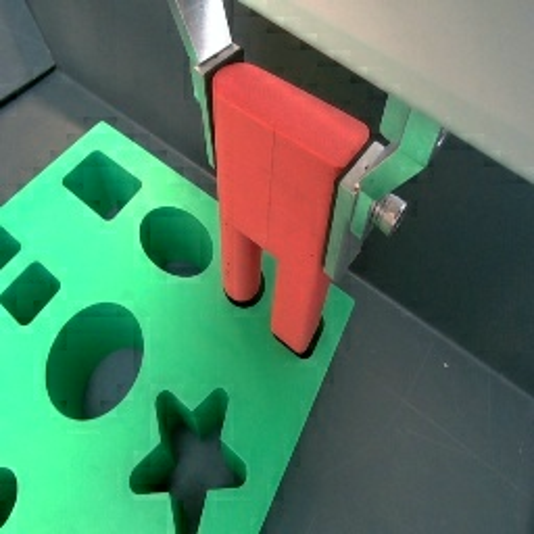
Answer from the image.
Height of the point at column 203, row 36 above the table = 16 cm
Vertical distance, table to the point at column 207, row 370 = 5 cm
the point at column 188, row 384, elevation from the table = 5 cm
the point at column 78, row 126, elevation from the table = 0 cm
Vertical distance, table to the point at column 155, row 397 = 5 cm
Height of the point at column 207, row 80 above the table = 15 cm
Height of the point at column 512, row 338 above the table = 3 cm
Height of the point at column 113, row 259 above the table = 5 cm
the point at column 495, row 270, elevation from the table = 6 cm
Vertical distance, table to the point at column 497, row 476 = 0 cm
